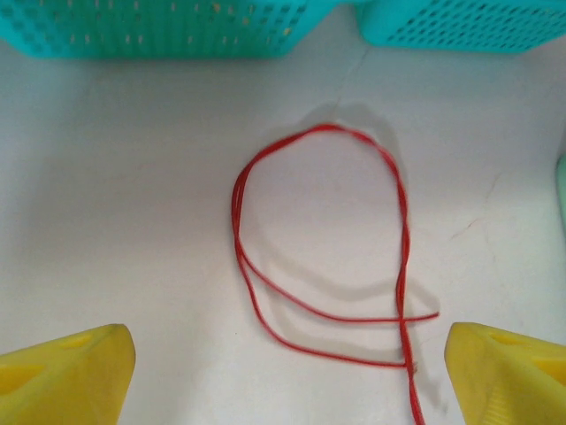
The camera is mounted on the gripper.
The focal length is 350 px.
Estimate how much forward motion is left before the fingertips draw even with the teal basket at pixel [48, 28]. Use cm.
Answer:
15.0 cm
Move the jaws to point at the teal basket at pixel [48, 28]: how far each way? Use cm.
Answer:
13.6 cm to the left; 8.1 cm up
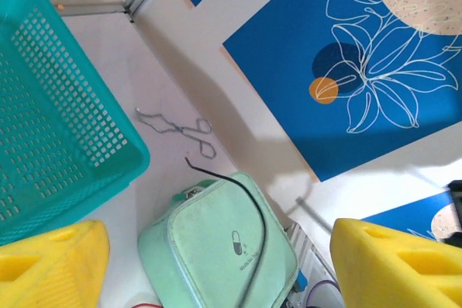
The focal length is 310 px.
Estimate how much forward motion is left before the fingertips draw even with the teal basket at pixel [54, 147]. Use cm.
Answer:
32.7 cm
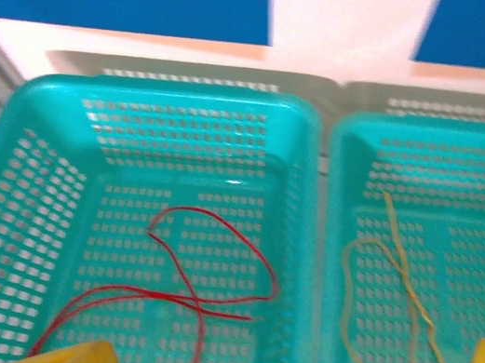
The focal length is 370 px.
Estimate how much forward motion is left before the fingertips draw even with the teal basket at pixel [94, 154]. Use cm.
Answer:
29.5 cm
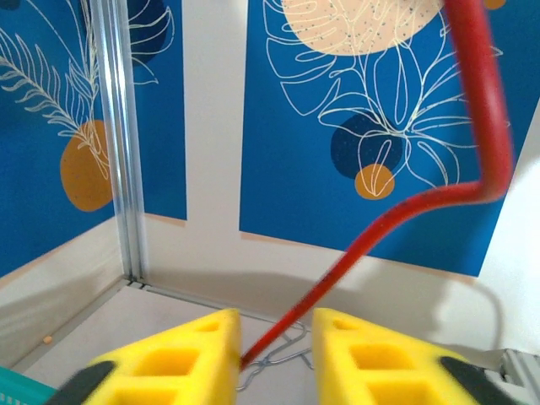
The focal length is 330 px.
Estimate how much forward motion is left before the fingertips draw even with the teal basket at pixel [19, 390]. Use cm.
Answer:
14.6 cm
